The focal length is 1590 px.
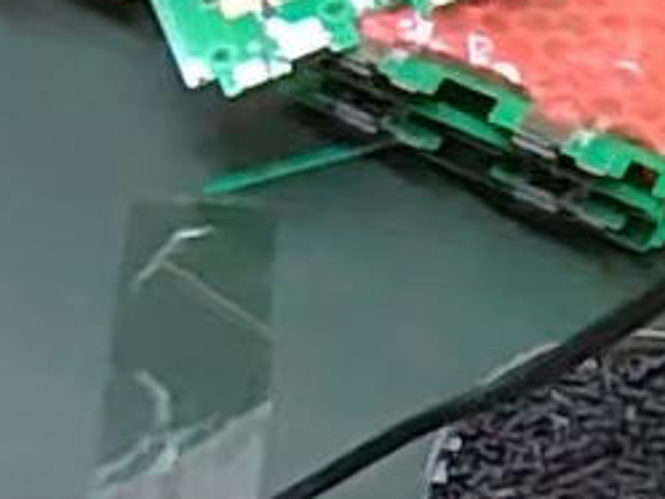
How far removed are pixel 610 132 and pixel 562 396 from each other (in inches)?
3.16

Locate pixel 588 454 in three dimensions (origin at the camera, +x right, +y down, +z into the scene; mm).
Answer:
(65, 52, 398)

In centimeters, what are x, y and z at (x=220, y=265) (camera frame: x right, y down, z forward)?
(-3.2, 0.5, 46.2)

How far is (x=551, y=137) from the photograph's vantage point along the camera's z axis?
44.0 cm

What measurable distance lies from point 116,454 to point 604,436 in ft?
0.424

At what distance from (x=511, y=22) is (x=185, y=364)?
133 millimetres

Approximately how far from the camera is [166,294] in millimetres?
456

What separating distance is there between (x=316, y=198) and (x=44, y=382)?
0.095 m

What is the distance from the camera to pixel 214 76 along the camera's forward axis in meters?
0.462

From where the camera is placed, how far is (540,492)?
15.47 inches

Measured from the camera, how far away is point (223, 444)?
0.421m

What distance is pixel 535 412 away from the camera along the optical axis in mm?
406

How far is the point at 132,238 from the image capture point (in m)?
0.468

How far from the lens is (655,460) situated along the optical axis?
398mm

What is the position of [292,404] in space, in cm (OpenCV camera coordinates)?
(-1.1, 4.2, 42.8)

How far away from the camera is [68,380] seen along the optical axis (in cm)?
44.2

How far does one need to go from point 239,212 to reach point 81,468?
9.2 centimetres
